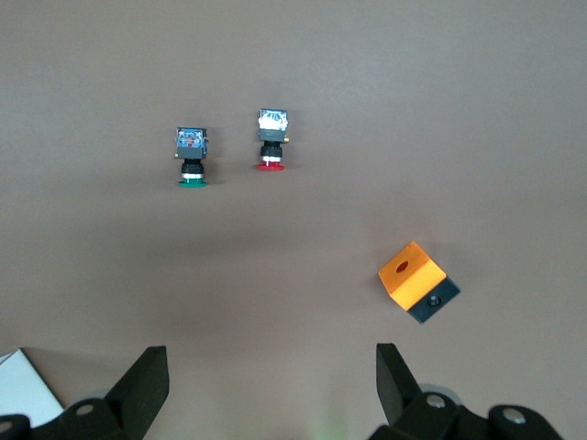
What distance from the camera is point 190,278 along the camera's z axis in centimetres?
53.9

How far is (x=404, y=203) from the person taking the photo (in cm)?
50.6

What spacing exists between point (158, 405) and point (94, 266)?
0.468 meters

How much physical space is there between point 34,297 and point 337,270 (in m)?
0.472

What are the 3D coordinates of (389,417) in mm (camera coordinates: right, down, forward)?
(34, 72, 129)

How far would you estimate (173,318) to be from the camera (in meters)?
0.559

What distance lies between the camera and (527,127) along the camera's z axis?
1.559ft

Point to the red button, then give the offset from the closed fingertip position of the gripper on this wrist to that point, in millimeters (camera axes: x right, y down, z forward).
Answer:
(270,139), offset (-22, -164, 291)

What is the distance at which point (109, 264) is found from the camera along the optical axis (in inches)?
20.96

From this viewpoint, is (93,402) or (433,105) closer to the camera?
(93,402)

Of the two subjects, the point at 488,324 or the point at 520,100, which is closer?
the point at 520,100

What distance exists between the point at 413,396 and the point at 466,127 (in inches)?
17.65

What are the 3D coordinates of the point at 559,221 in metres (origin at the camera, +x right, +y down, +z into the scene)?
(0.384, 0.000, 0.512)

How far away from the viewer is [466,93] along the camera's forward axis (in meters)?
0.463

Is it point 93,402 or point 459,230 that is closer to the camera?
point 93,402

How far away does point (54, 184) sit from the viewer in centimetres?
49.8

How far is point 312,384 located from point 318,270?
210 millimetres

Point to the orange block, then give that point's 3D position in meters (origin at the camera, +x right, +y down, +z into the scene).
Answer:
(416, 280), at (0.157, 0.076, 0.458)

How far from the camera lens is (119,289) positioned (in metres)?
0.544
